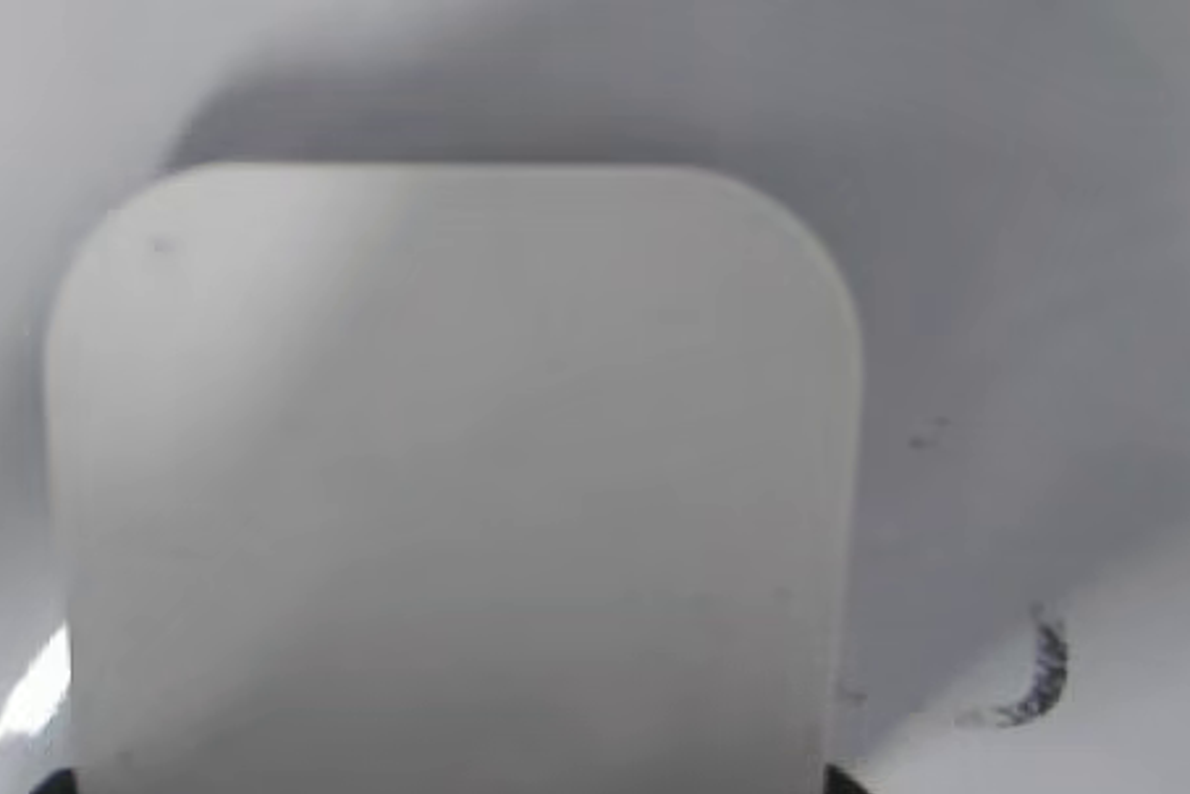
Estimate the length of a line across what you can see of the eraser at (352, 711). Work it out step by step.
Actual size ≈ 6.0 cm
Edges: (72, 711), (829, 711)
Size in pixels = 829 − 72 = 757 px
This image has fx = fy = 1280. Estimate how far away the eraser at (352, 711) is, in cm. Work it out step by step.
Depth = focal length × actual size / size in pixels = 1280 × 6.0 / 757 = 10.1 cm
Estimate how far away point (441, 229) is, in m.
0.094
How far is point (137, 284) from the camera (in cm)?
9.5
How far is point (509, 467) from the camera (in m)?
0.097
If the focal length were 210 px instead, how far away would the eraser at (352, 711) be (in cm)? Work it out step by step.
Depth = focal length × actual size / size in pixels = 210 × 6.0 / 757 = 1.7 cm
